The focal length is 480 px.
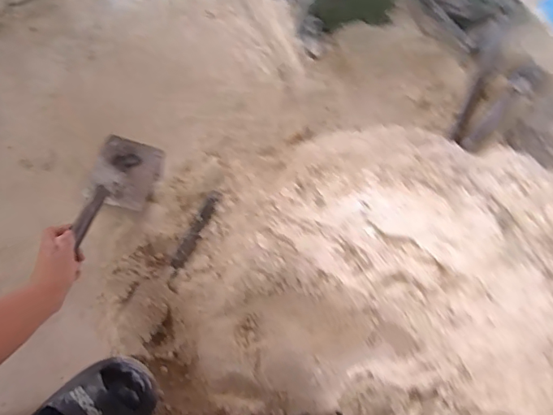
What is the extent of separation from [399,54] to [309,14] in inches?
8.28

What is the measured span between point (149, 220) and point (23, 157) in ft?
0.810

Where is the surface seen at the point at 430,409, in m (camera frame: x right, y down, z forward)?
(0.225, 0.305, 0.747)

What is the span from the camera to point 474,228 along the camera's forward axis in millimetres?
664

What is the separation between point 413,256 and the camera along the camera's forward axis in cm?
73.1

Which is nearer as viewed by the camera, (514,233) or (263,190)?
(514,233)

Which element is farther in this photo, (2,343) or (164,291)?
(164,291)

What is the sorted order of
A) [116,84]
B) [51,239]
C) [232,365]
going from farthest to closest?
[116,84] > [232,365] > [51,239]

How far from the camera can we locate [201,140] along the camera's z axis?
84.6 centimetres

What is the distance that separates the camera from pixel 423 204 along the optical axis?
67.4cm

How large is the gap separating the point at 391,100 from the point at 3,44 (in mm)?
750

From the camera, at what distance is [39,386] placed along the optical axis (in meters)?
0.641

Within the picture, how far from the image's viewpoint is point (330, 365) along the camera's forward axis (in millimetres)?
683

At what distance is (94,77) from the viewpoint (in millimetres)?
857

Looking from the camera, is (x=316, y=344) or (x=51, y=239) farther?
(x=316, y=344)

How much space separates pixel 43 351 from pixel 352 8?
0.818 metres

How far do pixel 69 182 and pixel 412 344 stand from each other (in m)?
0.605

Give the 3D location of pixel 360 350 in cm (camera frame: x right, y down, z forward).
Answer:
(11.4, 20.4, 69.4)

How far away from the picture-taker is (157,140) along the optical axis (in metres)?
0.834

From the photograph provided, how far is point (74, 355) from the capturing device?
0.671 meters

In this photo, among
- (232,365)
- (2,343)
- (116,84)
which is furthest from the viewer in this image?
(116,84)

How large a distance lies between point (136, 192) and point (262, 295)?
27.3 centimetres

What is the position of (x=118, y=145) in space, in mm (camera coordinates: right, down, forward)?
(-280, -109, 814)
